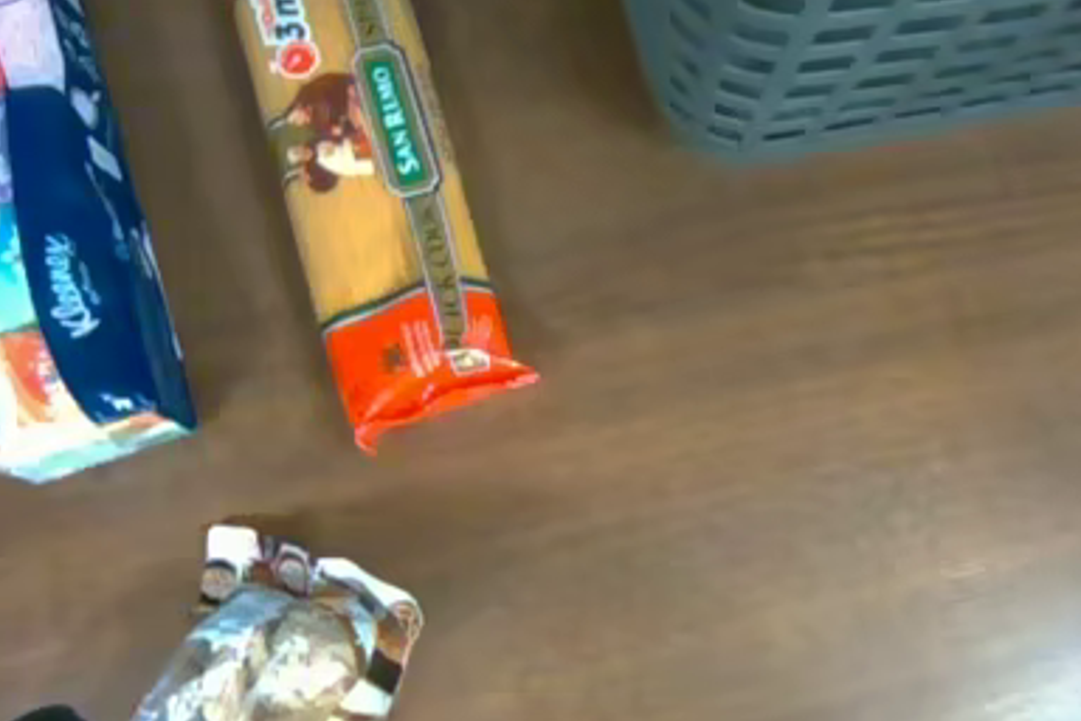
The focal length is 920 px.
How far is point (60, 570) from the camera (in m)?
0.411
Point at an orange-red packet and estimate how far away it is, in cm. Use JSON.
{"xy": [322, 12], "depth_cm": 44.0}
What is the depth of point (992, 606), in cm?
46.0
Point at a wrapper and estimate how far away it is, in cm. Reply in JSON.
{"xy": [280, 682], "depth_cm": 36.4}
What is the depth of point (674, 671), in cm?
43.5
